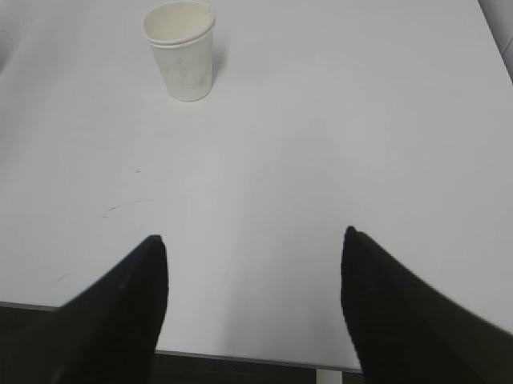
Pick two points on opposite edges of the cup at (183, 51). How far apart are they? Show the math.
Real size ≈ 6.1 cm
Endpoints: (152, 51), (212, 51)
Apparent size = 212 − 152 = 60 px
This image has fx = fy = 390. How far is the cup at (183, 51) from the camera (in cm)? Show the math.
Depth = focal length × real size ÷ apparent size = 390 × 6.1 ÷ 60 = 39.6 cm
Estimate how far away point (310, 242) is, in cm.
36.2
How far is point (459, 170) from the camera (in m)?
0.409
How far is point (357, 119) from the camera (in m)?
0.448
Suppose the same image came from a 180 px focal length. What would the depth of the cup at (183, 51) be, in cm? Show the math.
Depth = focal length × real size ÷ apparent size = 180 × 6.1 ÷ 60 = 18.3 cm
